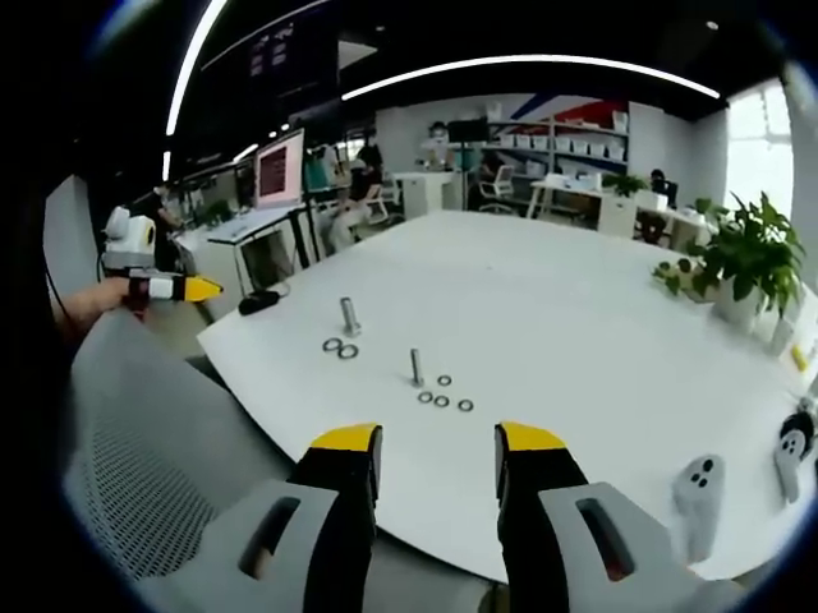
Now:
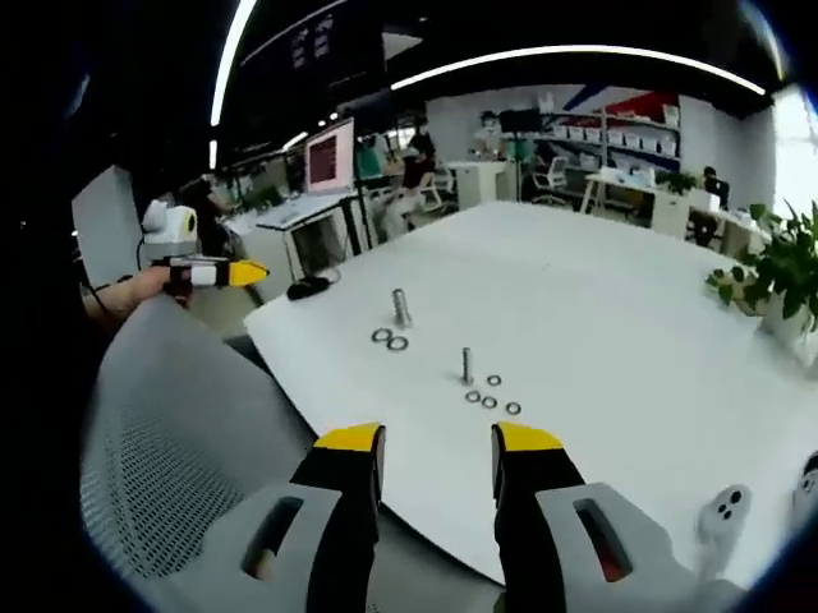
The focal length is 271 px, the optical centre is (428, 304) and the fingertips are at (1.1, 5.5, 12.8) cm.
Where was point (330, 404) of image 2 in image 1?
[288, 415]
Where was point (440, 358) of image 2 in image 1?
[390, 362]
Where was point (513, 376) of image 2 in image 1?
[463, 373]
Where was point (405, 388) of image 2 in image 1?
[359, 394]
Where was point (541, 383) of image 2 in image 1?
[491, 379]
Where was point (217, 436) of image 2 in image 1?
[183, 452]
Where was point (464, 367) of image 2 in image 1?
[414, 369]
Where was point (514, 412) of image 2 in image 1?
[467, 409]
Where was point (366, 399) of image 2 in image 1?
[322, 407]
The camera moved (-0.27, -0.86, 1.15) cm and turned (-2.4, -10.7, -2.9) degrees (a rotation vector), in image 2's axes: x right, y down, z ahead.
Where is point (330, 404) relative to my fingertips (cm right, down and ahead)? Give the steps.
Same point in image 1: (288, 415)
Lens distortion: too large to triangulate
Estimated depth ≈ 33.3 cm
Right of the camera ≈ -13.3 cm
Down from the camera ≈ 13.6 cm
Offset = (right, down, depth) - fingertips = (-13.3, 13.6, 33.3) - (1.1, 5.5, 12.8) = (-14.4, 8.1, 20.5) cm
Between the fingers? no
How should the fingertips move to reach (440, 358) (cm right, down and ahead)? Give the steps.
Same point in image 1: (390, 362)
Lens distortion: small
With the camera's turn undone = (390, 362) rotated by (2.4, 10.7, 2.9) degrees = (438, 349)
Shift in y = 349 - 358 = -9 px, too small to triangulate
Estimated depth ≈ 38.9 cm
Right of the camera ≈ 1.8 cm
Down from the camera ≈ 7.9 cm
Offset = (right, down, depth) - fingertips = (1.8, 7.9, 38.9) - (1.1, 5.5, 12.8) = (0.7, 2.4, 26.1) cm
Between the fingers? no
